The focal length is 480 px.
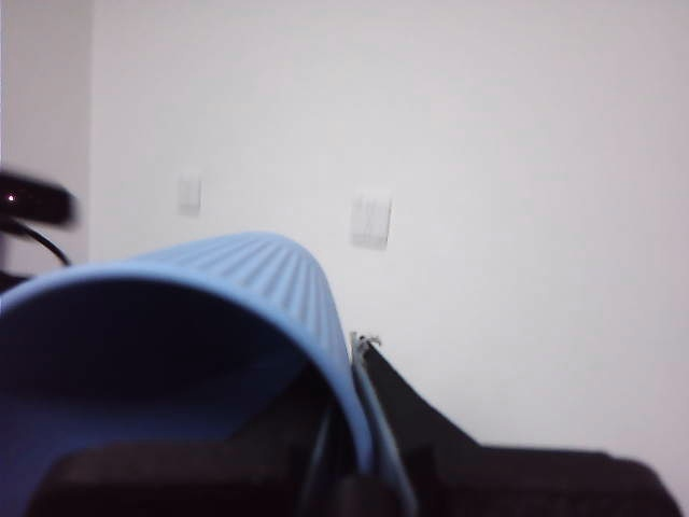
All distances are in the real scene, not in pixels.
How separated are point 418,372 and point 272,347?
785mm

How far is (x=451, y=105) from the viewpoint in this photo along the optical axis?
871 millimetres

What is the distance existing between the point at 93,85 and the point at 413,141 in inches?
31.15

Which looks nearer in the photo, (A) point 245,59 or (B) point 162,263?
(B) point 162,263

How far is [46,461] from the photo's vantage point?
11.8cm

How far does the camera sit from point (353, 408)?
89mm

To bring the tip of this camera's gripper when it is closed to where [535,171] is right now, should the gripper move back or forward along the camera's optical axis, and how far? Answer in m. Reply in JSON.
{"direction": "forward", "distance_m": 0.694}

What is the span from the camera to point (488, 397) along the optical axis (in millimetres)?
906

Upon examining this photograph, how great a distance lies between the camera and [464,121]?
2.839 feet

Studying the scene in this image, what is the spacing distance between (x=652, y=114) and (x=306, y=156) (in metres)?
0.608

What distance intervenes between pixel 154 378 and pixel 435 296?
78.9 cm

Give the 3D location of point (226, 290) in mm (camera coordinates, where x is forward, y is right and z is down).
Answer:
(87, -23, 6)

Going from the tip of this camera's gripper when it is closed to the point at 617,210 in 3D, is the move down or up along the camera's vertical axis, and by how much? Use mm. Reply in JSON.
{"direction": "up", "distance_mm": 100}

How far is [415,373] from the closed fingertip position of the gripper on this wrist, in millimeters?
859

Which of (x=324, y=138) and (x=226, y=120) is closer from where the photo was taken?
(x=324, y=138)

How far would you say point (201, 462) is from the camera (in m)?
0.055

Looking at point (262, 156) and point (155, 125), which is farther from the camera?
point (155, 125)

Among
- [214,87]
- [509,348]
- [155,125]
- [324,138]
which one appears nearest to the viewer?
[509,348]

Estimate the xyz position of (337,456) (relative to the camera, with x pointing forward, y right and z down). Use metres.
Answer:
(0.108, -0.003, 0.044)

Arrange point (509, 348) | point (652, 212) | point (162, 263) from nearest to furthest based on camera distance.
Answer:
1. point (162, 263)
2. point (652, 212)
3. point (509, 348)

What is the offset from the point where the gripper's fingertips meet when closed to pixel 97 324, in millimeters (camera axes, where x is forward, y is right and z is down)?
(6, -73, -7)

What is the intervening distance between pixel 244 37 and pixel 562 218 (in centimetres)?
71.5

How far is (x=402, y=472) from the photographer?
0.238ft

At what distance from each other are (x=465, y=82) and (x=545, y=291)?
1.282 feet

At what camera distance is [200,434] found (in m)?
0.156

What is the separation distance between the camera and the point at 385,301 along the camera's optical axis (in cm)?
96.6

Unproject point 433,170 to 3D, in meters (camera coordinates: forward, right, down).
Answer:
(0.898, 0.148, -0.160)
